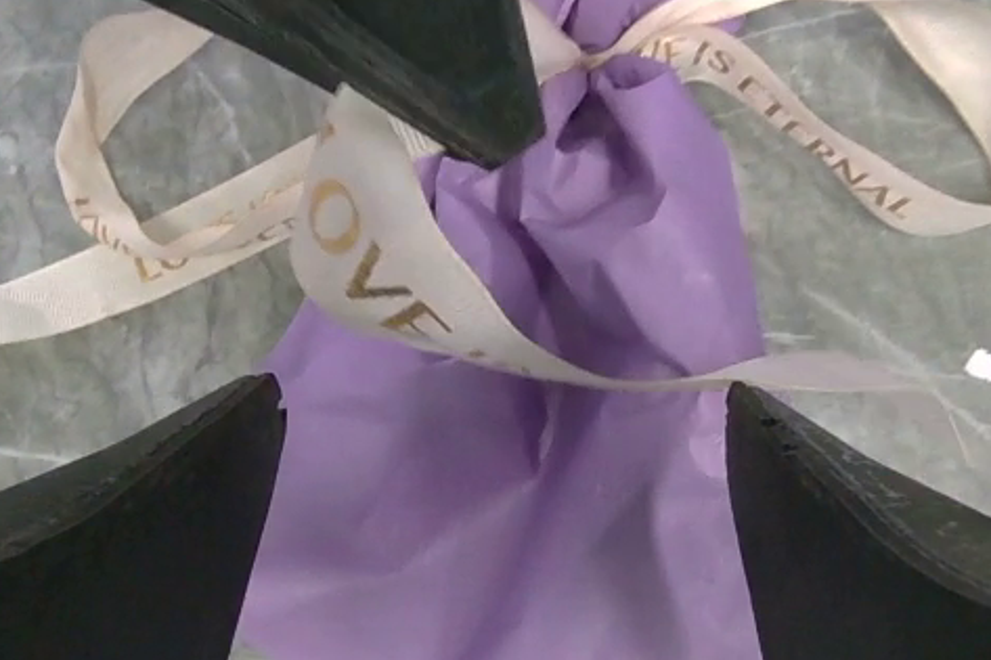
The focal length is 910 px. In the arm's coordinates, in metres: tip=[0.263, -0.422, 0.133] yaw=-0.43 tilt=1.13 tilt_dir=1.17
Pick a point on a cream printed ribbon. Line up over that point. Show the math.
Cream printed ribbon: pixel (332, 195)
Spot straight below the gripper: (530, 437)
Gap right in the image ≈ -0.018 m
Gap up in the image ≈ 0.023 m
Image right, in the arm's axes = (cos(yaw), sin(yaw)) = (cos(-0.43), sin(-0.43)) = (0.909, -0.417)
Image up, in the arm's axes = (-sin(yaw), cos(yaw)) = (0.417, 0.909)
Move = gap right · image right + gap up · image up = -0.018 · (0.909, -0.417) + 0.023 · (0.417, 0.909) = (-0.007, 0.028) m
Target = tip + move = (0.263, -0.422) + (-0.007, 0.028) = (0.256, -0.394) m
Distance to move = √((-0.007)² + 0.028²) = 0.029 m
Lined up before the move (within 0.02 m)? 0.029 ≥ 0.02, so no
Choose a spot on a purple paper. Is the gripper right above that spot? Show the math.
Purple paper: pixel (497, 594)
Spot straight below the gripper: (530, 437)
Gap right in the image ≈ -0.007 m
Gap up in the image ≈ -0.035 m
Image right, in the arm's axes = (cos(yaw), sin(yaw)) = (cos(-0.43), sin(-0.43)) = (0.909, -0.417)
Image up, in the arm's axes = (-sin(yaw), cos(yaw)) = (0.417, 0.909)
Move = gap right · image right + gap up · image up = -0.007 · (0.909, -0.417) + (-0.035) · (0.417, 0.909) = (-0.021, -0.029) m
Target = tip + move = (0.263, -0.422) + (-0.021, -0.029) = (0.242, -0.451) m
Distance to move = √((-0.021)² + (-0.029)²) = 0.036 m
Lined up (within 0.02 m)? 0.036 ≥ 0.02, so no
